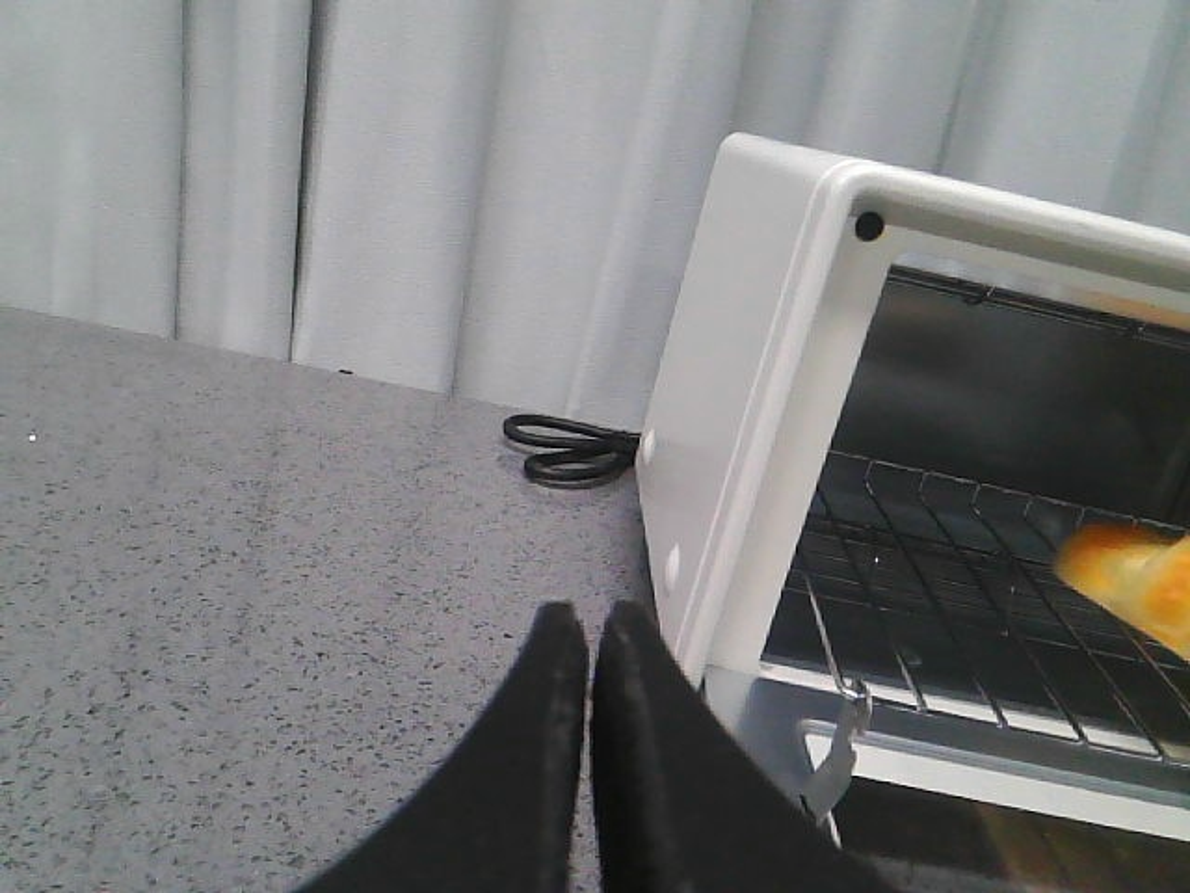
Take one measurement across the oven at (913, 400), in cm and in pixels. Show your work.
Real size: about 17.7 cm
Endpoints: (913, 172), (913, 787)
Size in pixels = 787 - 172 = 615 px
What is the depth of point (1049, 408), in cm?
50.7
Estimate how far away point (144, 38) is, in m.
0.539
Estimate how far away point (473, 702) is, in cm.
32.4
